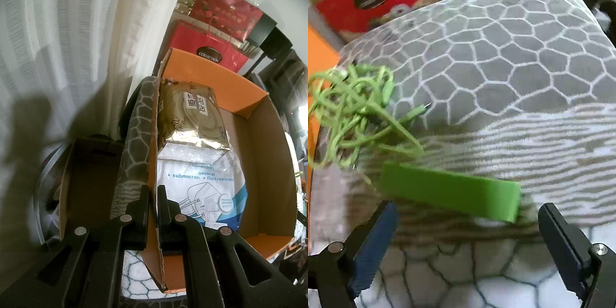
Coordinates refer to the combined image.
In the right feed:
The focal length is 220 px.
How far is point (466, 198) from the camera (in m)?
0.127
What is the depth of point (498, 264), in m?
0.122
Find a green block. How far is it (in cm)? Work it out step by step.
Position in the image: (452, 191)
Edges: (445, 210), (451, 172)
Size in pixels = √((451 - 445)² + (210 - 172)²) = 38 px
Actual size ≈ 2.4 cm
Distance from the camera = focal length · actual size / size in pixels = 220 · 2.4 / 38 = 13.9 cm
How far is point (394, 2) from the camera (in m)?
0.506
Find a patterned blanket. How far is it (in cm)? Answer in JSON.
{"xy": [509, 68], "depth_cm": 18.7}
